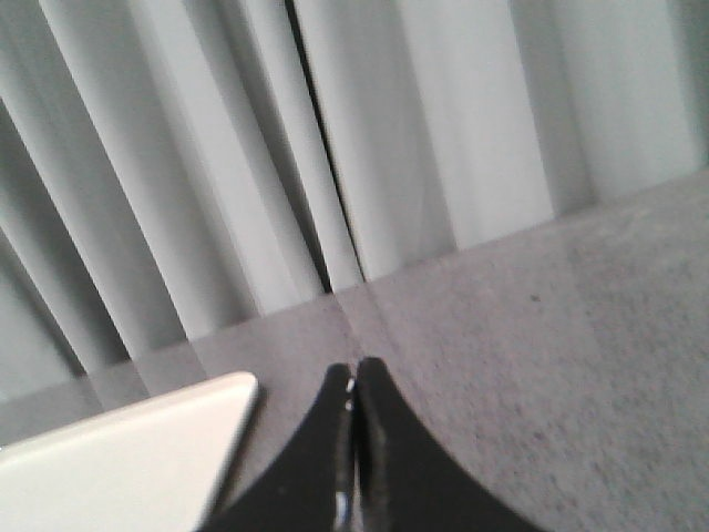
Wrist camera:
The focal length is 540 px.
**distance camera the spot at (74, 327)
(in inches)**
Maybe 27.8 inches.

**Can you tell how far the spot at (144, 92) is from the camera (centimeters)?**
The depth is 64.5 centimeters.

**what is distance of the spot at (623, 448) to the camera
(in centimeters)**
Roughly 27.2 centimeters.

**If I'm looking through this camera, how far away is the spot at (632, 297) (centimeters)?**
Its depth is about 40.4 centimeters.

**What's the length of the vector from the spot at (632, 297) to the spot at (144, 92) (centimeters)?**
My estimate is 55.6 centimeters.

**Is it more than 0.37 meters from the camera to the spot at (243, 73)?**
yes

